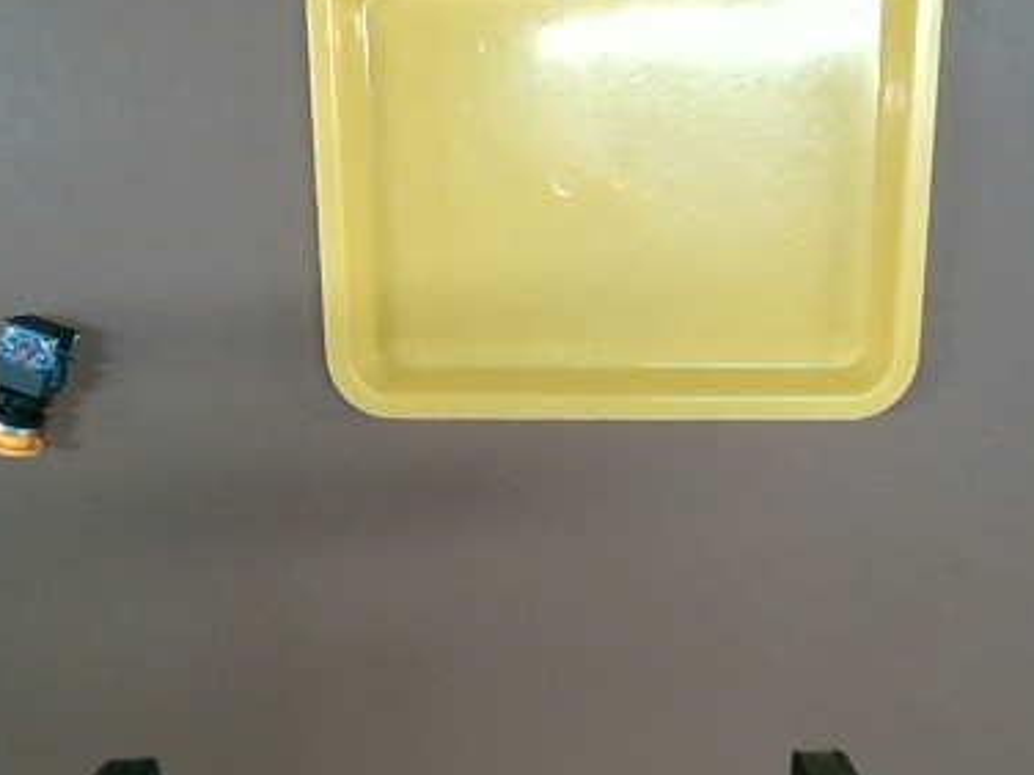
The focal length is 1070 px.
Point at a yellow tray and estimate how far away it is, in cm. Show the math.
Pixel: (625, 160)
Opposite edges: (317, 170), (928, 170)
Size in the image = 928 − 317 = 611 px
Physical size ≈ 32.8 cm
Depth = focal length × physical size ÷ size in the image = 1070 × 32.8 ÷ 611 = 57.4 cm
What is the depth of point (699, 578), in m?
0.65
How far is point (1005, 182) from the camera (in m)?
0.59
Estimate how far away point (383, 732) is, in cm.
68.8
